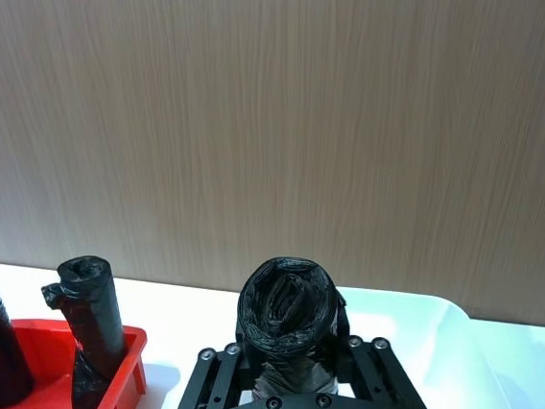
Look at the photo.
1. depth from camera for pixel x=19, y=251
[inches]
23.7
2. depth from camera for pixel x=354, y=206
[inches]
18.0
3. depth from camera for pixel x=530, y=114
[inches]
14.6
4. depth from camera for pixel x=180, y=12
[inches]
15.6
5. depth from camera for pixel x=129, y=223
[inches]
21.2
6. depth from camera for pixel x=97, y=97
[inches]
18.1
